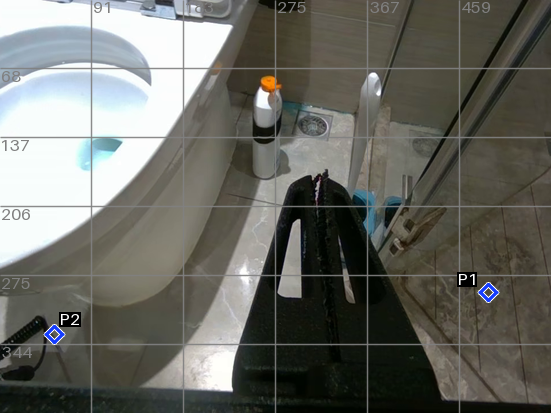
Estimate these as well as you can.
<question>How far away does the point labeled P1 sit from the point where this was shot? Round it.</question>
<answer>Around 77 cm</answer>
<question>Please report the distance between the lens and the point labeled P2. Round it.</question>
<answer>Around 71 cm</answer>
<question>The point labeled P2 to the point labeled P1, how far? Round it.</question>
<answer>Around 88 cm</answer>
